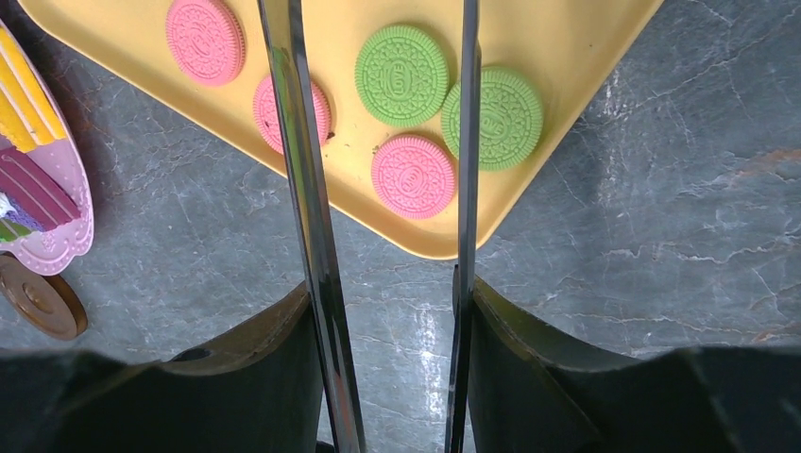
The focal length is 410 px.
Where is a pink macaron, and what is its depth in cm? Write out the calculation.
Position in the image: (413, 167)
Opposite edges: (382, 145), (444, 208)
Size in the image = sqrt((444 - 382)**2 + (208 - 145)**2) = 88 px
Physical size ~ 4.4 cm
Distance = focal length * physical size / size in the image = 410 * 4.4 / 88 = 20.5 cm
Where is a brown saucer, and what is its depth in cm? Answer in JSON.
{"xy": [42, 297], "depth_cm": 42.0}
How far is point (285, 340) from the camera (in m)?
0.084
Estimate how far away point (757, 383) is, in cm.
3.3
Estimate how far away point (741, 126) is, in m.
0.155
